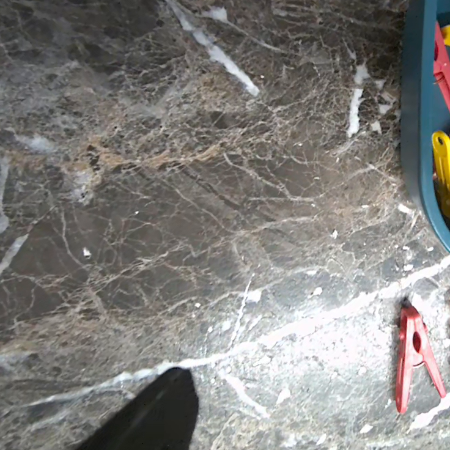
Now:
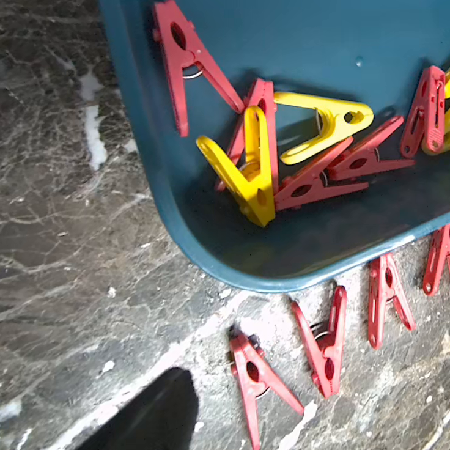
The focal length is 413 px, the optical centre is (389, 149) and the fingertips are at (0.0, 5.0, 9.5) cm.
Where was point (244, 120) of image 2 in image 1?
out of view
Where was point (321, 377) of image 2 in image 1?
out of view
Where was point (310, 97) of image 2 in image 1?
out of view
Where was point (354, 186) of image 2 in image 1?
out of view
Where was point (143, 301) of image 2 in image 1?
[352, 249]
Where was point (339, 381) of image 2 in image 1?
out of view
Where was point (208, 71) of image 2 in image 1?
[446, 81]
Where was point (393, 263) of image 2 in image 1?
out of view
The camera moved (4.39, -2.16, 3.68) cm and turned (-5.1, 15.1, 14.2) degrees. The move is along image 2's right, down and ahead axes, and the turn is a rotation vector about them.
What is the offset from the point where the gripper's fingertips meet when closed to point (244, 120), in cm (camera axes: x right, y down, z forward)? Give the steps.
Same point in image 1: out of view, so can't triangulate
Estimated depth ≈ 19.6 cm
Right of the camera = (x − centre x) × depth ÷ focal length = (244 − 389) × 19.6 ÷ 413 = -6.9 cm
Down from the camera = (y − centre y) × depth ÷ focal length = (120 − 149) × 19.6 ÷ 413 = -1.4 cm
From the fingertips = (right, down, depth) − fingertips = (-6.9, -1.4, 19.6) − (0.0, 5.0, 9.5) = (-6.9, -6.4, 10.1) cm
Would closing now pinch that exact spot? no
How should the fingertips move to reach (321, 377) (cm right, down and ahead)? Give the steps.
Same point in image 1: out of view, so can't triangulate
Estimated depth ≈ 22.8 cm
Right of the camera ≈ -3.7 cm
Down from the camera ≈ 11.8 cm
From the fingertips = (right, down, depth) − fingertips = (-3.7, 11.8, 22.8) − (0.0, 5.0, 9.5) = (-3.7, 6.8, 13.3) cm
Would closing now pinch that exact spot? no
